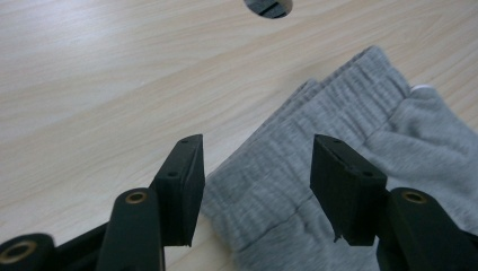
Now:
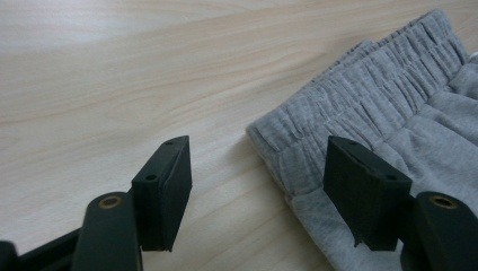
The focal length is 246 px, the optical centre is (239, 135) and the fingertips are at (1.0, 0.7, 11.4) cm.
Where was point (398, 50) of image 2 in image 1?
[336, 93]
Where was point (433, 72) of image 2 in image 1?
[372, 111]
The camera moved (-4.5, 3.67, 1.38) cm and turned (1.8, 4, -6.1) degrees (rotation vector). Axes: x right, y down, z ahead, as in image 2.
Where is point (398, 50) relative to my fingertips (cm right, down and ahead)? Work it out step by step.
Same point in image 1: (336, 93)
Lens distortion: small
With the camera's turn undone = (336, 93) rotated by (-1.8, -4, 6.1) degrees = (320, 111)
Disparity in x = 320 − 398 = -78 px
Pixels from centre = 320 − 239 = 81 px
Depth = (focal length × move right − pixels from centre × move ahead) ÷ disparity = (246 × (-4.5) − 81 × 1.38) ÷ (-78) = (-1107 − 111.78) ÷ (-78) = -1218.78 ÷ (-78) = 15.6 cm
Right of the camera ≈ 10.2 cm
Down from the camera ≈ -5.5 cm
Offset = (right, down, depth) − fingertips = (10.2, -5.5, 15.6) − (1.0, 0.7, 11.4) = (9.2, -6.2, 4.2) cm
Is that point where the fingertips would close? no
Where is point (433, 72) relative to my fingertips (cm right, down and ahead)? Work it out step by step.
Same point in image 1: (372, 111)
Lens distortion: small
With the camera's turn undone = (372, 111) rotated by (-1.8, -4, 6.1) degrees = (352, 132)
Disparity in x = 352 − 433 = -81 px
Pixels from centre = 352 − 239 = 113 px
Depth = (focal length × move right − pixels from centre × move ahead) ÷ disparity = (246 × (-4.5) − 113 × 1.38) ÷ (-81) = (-1107 − 155.94) ÷ (-81) = -1262.94 ÷ (-81) = 15.6 cm
Right of the camera ≈ 12.5 cm
Down from the camera ≈ -4.1 cm
Offset = (right, down, depth) − fingertips = (12.5, -4.1, 15.6) − (1.0, 0.7, 11.4) = (11.5, -4.8, 4.2) cm
Is that point where the fingertips would close? no
